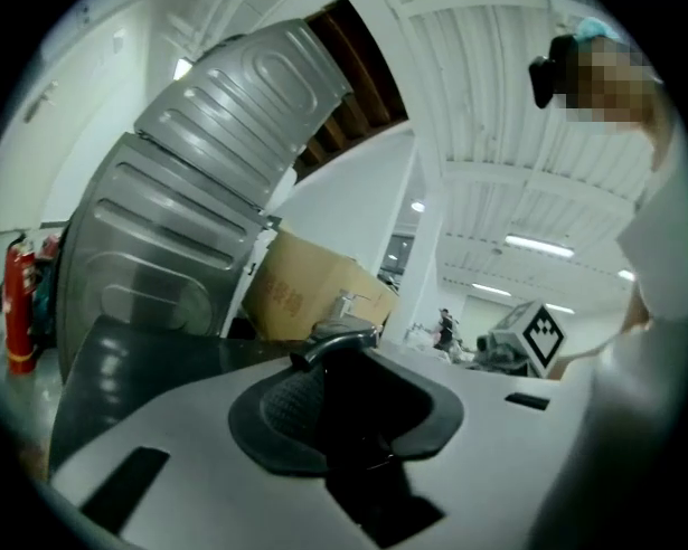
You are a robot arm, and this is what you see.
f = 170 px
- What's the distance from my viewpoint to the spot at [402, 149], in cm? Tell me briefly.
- The distance from the camera to the spot at [402, 149] is 133.2 cm.
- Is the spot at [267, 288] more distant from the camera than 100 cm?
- no
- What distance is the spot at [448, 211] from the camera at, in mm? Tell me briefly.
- The depth of the spot at [448, 211] is 2556 mm.
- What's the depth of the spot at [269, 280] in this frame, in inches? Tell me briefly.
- From where the picture was taken, the spot at [269, 280] is about 27.1 in away.
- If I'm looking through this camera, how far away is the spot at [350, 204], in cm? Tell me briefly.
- The distance between the lens and the spot at [350, 204] is 140.8 cm.
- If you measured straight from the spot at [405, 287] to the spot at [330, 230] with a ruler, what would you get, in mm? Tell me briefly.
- Straight-line distance, the spot at [405, 287] to the spot at [330, 230]: 1021 mm.
